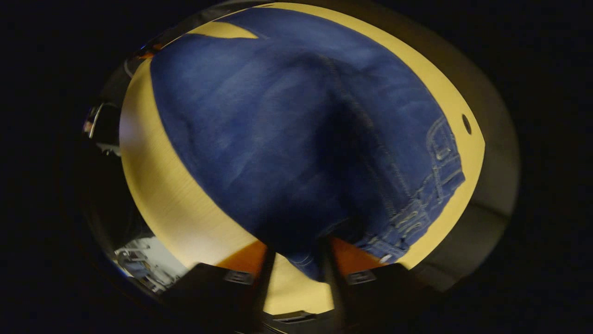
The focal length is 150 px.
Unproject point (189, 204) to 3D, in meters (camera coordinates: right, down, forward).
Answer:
(-0.107, 0.038, 0.116)

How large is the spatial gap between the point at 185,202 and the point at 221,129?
0.092m

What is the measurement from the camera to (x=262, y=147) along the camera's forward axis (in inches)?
4.12

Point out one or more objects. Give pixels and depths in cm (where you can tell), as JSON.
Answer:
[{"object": "table", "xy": [153, 185]}, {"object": "cloth", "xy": [278, 139], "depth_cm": 10.5}]

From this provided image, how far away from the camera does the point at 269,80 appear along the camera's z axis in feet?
0.330

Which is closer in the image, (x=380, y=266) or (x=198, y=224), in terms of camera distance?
(x=380, y=266)

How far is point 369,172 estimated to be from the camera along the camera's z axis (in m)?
0.115

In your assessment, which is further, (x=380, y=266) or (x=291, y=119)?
(x=291, y=119)

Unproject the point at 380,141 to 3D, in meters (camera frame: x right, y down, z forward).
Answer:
(0.072, -0.029, 0.112)

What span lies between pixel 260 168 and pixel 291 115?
0.051 metres

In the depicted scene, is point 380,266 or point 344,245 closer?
point 380,266

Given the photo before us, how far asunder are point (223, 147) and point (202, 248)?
130 mm

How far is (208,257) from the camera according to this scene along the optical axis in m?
0.120

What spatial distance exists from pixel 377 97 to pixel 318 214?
0.131 metres

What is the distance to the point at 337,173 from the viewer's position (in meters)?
0.114

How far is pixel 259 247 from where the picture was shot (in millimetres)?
109

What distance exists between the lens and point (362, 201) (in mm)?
115

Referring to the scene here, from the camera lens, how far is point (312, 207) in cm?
11.1
